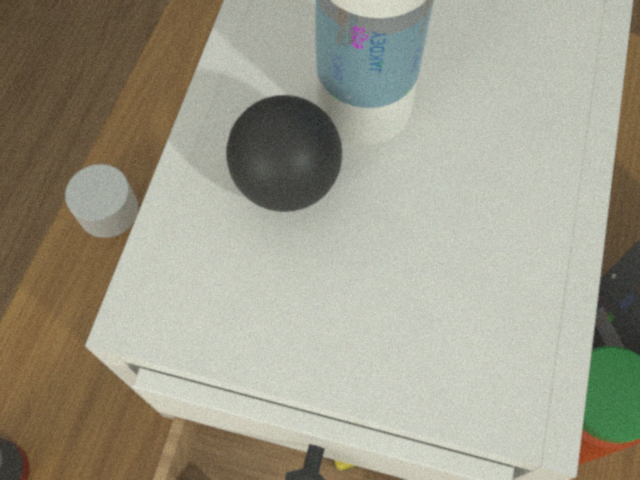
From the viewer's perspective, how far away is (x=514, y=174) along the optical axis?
0.441 m

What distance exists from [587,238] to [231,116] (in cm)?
22.6

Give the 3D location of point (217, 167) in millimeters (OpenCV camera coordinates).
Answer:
(-62, -44, 443)

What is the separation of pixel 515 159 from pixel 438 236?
0.235 feet

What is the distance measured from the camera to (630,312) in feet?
1.636

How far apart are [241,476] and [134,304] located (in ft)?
0.695

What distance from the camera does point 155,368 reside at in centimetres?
40.7

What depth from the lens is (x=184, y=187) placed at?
43.7cm

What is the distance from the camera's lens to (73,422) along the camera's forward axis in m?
0.593

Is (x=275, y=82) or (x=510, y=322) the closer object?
(x=510, y=322)

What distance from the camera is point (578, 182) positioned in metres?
0.439

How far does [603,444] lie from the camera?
0.478m

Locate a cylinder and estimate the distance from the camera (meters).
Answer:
(102, 200), 0.630 meters

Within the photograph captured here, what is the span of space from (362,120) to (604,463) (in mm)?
354

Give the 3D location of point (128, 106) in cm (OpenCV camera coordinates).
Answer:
(-18.7, -13.0, 71.4)

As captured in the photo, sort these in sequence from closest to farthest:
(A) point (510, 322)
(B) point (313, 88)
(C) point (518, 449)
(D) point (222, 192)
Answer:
(C) point (518, 449)
(A) point (510, 322)
(D) point (222, 192)
(B) point (313, 88)

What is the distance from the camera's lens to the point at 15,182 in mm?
1503
